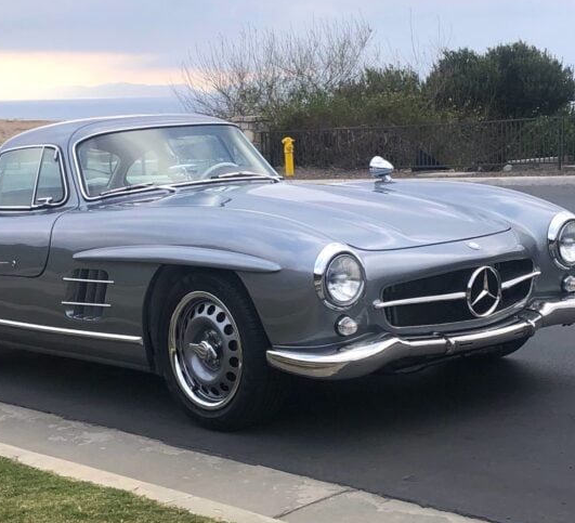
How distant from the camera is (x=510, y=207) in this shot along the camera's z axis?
21.2 feet

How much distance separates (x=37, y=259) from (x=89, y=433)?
1122 mm

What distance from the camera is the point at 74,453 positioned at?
18.8ft

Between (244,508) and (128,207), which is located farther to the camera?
(128,207)

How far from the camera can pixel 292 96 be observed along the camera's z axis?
32374mm

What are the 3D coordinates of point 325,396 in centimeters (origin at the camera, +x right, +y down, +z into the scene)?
(21, 74, 648)

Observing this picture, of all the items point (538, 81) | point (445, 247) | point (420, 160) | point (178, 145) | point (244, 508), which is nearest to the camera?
point (244, 508)

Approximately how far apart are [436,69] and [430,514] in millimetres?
30772

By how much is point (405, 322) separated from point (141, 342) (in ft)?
4.66

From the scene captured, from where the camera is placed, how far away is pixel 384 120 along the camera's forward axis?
2933cm

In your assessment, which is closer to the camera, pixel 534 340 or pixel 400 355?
pixel 400 355

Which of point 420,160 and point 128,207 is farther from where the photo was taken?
point 420,160

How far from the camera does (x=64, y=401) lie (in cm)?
685

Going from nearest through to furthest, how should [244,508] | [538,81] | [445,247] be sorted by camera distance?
[244,508]
[445,247]
[538,81]

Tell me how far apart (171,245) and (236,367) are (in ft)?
2.25

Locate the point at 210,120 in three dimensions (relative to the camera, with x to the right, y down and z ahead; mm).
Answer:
(-480, -879, 7354)

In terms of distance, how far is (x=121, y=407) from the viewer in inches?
260

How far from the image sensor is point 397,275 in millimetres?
5458

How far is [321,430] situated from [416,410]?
22.0 inches

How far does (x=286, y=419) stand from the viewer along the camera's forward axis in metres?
6.10

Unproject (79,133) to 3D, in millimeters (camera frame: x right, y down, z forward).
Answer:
(-1235, -760, 6978)

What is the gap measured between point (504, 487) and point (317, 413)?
1495mm

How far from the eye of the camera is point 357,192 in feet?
21.5
